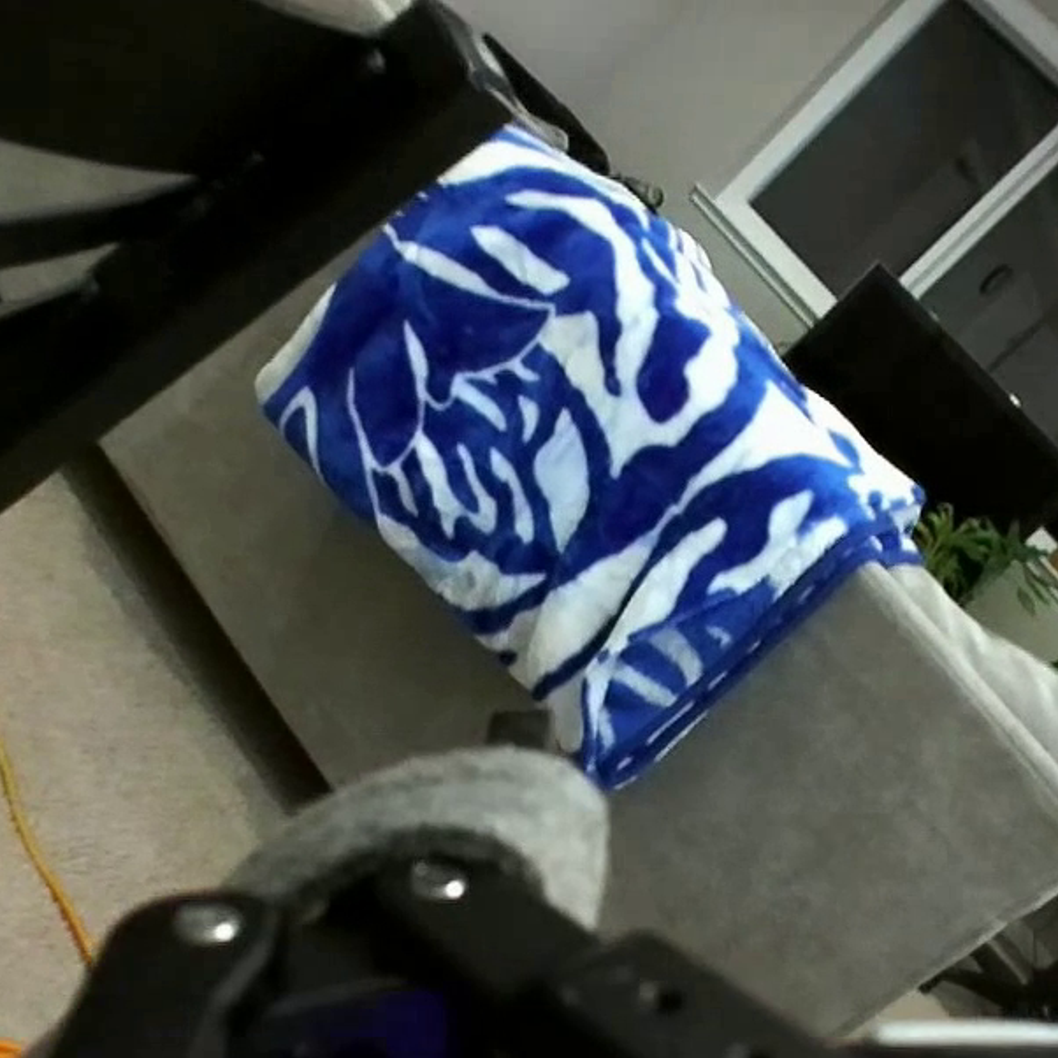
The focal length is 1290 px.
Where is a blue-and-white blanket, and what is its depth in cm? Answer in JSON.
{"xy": [531, 394], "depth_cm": 126.0}
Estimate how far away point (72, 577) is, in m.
1.634
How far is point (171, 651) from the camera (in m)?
1.672
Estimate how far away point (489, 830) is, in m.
0.124
